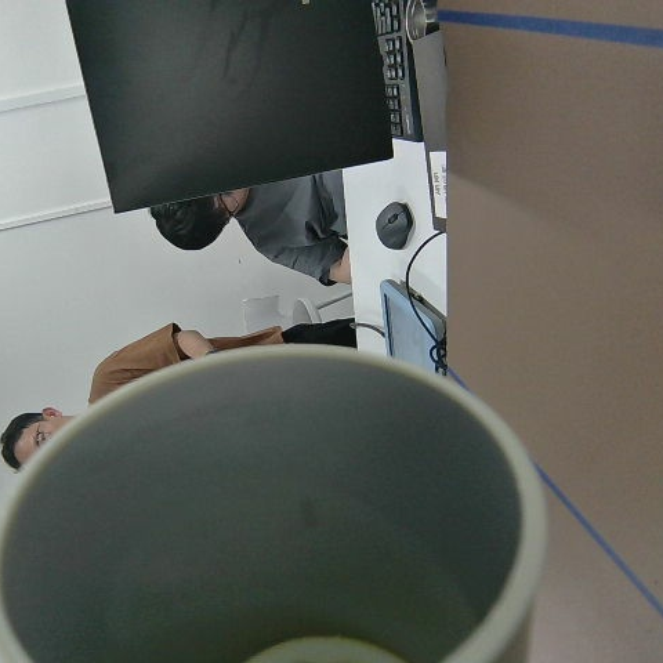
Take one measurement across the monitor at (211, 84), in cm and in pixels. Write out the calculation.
Physical size ≈ 31.2 cm
Opposite edges: (91, 107), (378, 53)
Size in the image = √((378 - 91)² + (107 - 53)²) = 292 px
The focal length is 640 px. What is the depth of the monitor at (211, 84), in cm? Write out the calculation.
Depth = focal length × physical size / size in the image = 640 × 31.2 / 292 = 68.4 cm
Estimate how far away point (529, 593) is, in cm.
9.2
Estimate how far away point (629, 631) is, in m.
0.534
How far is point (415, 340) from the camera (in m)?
1.089
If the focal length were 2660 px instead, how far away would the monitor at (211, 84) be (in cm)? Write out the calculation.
Depth = focal length × physical size / size in the image = 2660 × 31.2 / 292 = 284.2 cm
